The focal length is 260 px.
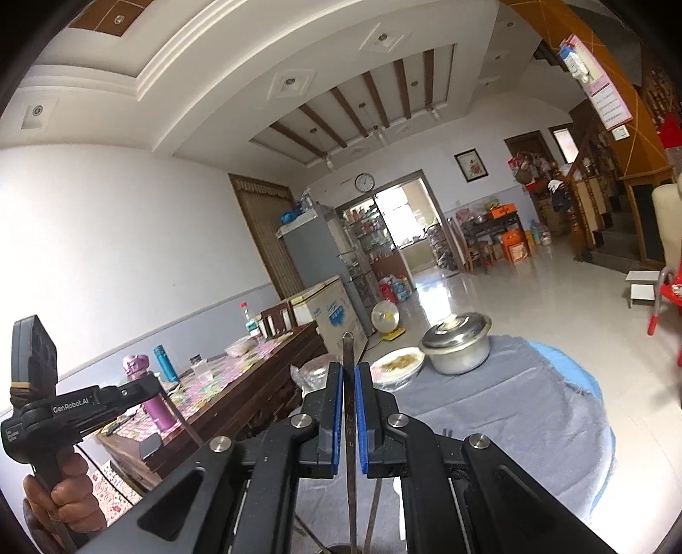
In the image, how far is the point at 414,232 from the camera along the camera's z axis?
485.0 cm

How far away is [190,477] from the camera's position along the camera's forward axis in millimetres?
49

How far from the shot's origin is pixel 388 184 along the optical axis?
4.481m

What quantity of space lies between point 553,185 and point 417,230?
298.5 centimetres

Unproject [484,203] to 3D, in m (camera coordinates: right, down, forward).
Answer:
(2.479, -1.741, 3.992)

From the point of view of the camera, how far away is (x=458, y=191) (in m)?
4.168

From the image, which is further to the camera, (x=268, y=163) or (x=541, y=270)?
(x=268, y=163)

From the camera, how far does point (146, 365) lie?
55.7cm

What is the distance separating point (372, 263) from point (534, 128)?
445.1cm

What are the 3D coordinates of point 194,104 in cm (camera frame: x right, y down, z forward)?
(-119.5, -155.4, 137.3)

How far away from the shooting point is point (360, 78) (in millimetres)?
2095

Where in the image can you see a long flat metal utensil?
[351, 426]

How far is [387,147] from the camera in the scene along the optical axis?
4.252 m

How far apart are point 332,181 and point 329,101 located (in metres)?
2.290

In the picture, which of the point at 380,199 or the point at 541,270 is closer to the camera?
the point at 541,270

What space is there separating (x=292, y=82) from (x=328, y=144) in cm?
188.8

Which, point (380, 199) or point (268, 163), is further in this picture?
point (380, 199)

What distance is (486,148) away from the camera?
147.61 inches
